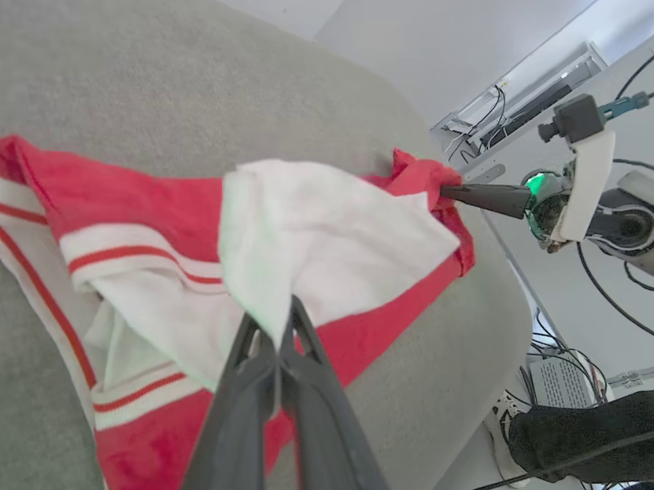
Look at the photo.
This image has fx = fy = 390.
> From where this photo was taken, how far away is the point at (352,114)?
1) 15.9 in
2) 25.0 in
1) 15.9 in
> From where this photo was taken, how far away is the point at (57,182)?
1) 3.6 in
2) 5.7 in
2) 5.7 in
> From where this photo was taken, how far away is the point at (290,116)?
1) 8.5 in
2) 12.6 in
2) 12.6 in
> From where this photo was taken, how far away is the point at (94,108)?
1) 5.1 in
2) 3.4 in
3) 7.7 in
3) 7.7 in
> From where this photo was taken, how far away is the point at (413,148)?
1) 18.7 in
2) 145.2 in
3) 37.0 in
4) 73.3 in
1) 18.7 in
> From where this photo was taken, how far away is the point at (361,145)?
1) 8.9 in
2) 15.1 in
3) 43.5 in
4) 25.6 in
2) 15.1 in
